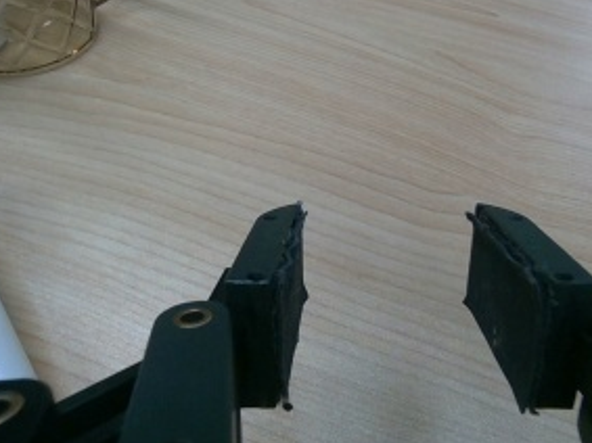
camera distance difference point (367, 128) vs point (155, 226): 0.029 meters
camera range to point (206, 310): 0.073 meters
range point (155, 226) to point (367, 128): 0.099 meters
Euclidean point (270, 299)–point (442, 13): 0.249 meters
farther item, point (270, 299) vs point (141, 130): Point (141, 130)
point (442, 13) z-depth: 0.260 meters
